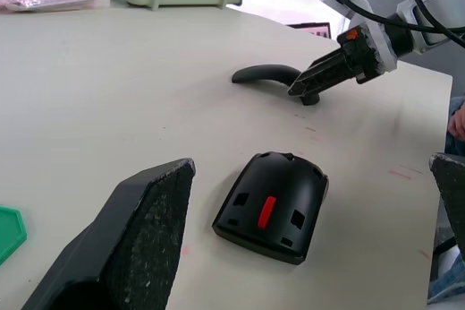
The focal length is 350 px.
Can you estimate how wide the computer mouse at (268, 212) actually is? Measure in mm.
58 millimetres

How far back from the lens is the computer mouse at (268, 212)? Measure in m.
0.206 metres

